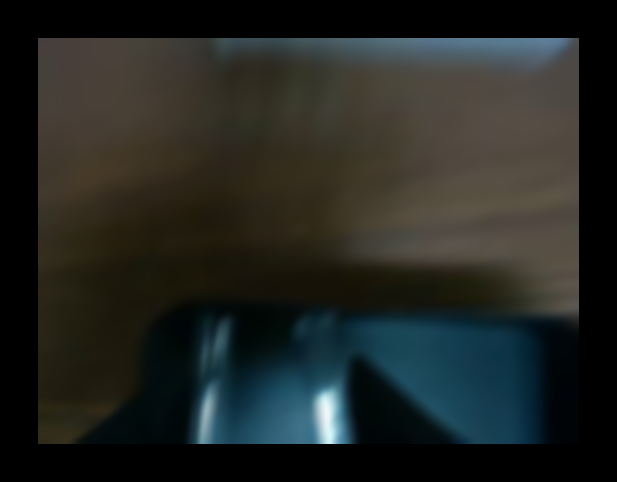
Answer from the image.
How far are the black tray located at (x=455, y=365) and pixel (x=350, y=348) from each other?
Roughly 5.0 centimeters.
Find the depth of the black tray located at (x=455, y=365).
Roughly 18.1 centimeters.
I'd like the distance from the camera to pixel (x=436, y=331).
Roughly 18.1 centimeters.
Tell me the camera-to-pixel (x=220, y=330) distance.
Roughly 17.0 centimeters.
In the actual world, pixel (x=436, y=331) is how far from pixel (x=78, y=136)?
Roughly 20.3 centimeters.
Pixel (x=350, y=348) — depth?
Roughly 17.7 centimeters.
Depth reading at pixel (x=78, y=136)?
Roughly 17.4 centimeters.
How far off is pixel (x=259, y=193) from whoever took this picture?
Roughly 18.0 centimeters.
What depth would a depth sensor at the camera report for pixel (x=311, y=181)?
Roughly 18.3 centimeters.
